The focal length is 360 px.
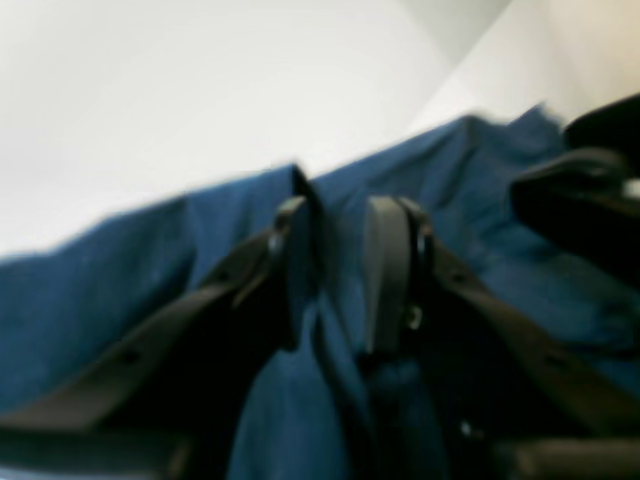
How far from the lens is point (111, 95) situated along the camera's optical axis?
0.231 metres

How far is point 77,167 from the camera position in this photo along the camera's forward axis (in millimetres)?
208

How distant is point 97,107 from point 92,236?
90 mm

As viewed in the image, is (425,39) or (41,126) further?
(425,39)

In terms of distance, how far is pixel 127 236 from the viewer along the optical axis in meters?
0.186

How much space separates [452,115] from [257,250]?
21.2 centimetres

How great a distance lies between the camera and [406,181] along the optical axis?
0.684 feet

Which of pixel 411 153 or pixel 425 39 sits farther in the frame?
pixel 425 39

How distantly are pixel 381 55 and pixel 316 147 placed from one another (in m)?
0.102

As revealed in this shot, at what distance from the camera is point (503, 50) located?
0.950 feet

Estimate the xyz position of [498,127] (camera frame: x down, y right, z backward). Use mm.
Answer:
(-71, 113, -223)

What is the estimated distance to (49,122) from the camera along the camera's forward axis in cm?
21.9

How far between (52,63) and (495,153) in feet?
0.929

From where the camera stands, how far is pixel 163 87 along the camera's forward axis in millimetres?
238

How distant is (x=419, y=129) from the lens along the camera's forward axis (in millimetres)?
245

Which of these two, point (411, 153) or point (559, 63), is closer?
point (411, 153)

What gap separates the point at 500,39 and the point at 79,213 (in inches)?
13.05

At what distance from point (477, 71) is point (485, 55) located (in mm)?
22

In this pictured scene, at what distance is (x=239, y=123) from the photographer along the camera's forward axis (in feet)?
0.765

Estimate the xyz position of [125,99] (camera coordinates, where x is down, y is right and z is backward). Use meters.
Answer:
(-0.087, -0.120, -0.231)

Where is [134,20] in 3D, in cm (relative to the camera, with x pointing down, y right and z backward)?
(-15.4, -12.9, -26.1)
